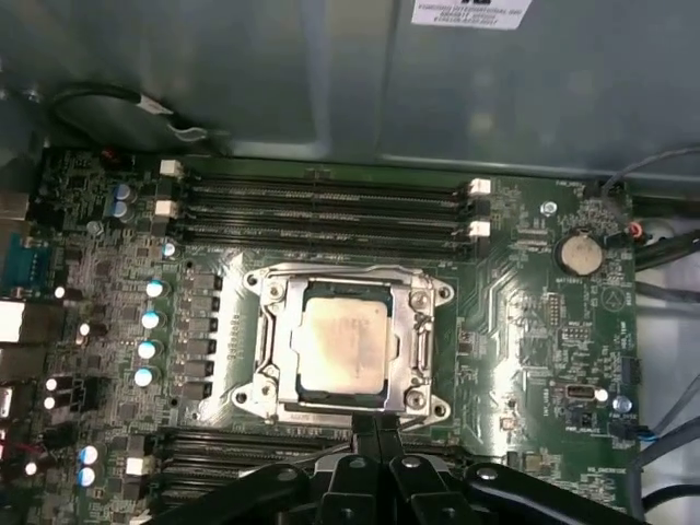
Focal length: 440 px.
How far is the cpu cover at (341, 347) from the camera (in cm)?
20.8
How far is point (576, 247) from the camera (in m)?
0.211
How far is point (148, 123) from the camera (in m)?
0.194
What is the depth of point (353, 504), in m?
0.090
